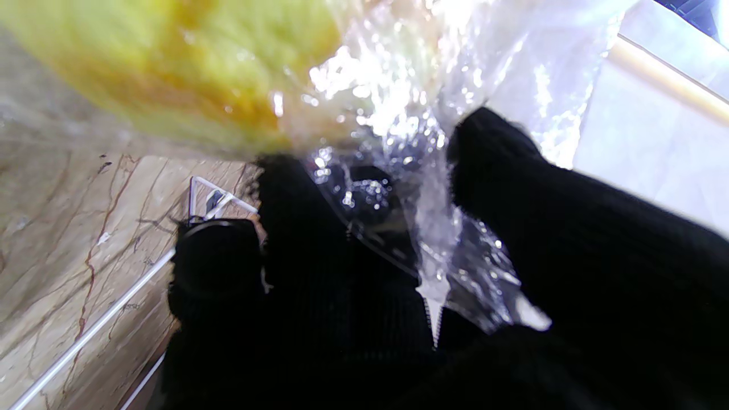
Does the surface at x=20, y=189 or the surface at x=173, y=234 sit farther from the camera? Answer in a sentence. Measured from the camera, the farther of the surface at x=20, y=189 and the surface at x=173, y=234 is the surface at x=173, y=234.
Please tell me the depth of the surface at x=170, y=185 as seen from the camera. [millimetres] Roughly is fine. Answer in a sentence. From the lens, the surface at x=170, y=185 is about 214 mm away.
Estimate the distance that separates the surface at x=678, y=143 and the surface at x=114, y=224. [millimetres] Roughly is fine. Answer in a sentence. A straight line from the surface at x=678, y=143 to the surface at x=114, y=224 would be 1024 mm long.
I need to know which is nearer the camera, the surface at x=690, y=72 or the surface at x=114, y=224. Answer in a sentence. Of the surface at x=690, y=72 and the surface at x=114, y=224, the one in front from the camera's view is the surface at x=114, y=224.
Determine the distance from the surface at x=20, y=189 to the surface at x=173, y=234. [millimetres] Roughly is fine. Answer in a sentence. A straight line from the surface at x=20, y=189 to the surface at x=173, y=234 would be 150 mm long.
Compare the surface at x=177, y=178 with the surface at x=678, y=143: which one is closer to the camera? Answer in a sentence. Weighing the surface at x=177, y=178 against the surface at x=678, y=143 for camera distance, the nearer is the surface at x=177, y=178.
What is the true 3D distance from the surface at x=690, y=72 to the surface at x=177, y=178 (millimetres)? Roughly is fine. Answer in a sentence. The straight-line distance between the surface at x=690, y=72 and the surface at x=177, y=178 is 1238 mm.
